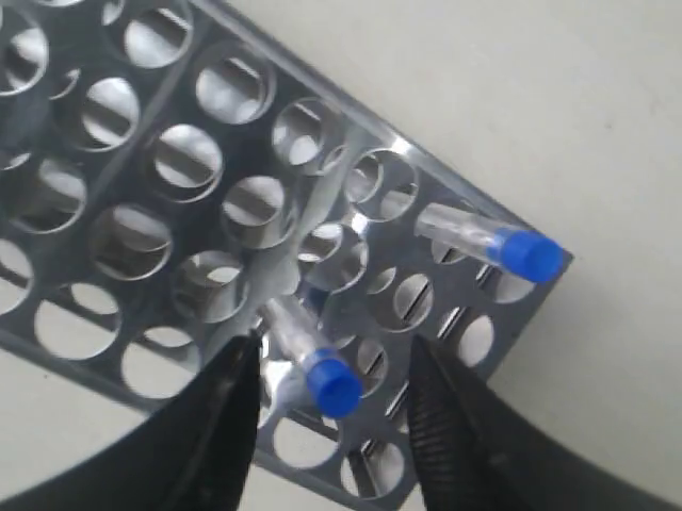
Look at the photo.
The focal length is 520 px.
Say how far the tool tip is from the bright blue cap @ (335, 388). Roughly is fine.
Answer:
1 cm
